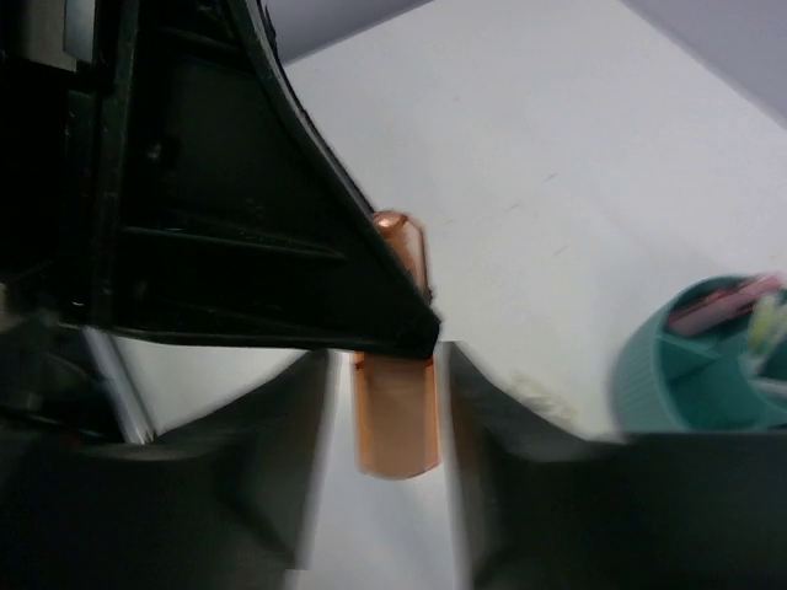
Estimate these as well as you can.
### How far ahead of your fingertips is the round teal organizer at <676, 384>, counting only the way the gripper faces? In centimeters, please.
About 10.0 centimeters.

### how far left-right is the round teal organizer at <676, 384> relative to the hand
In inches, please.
Probably 8.3 inches to the right.

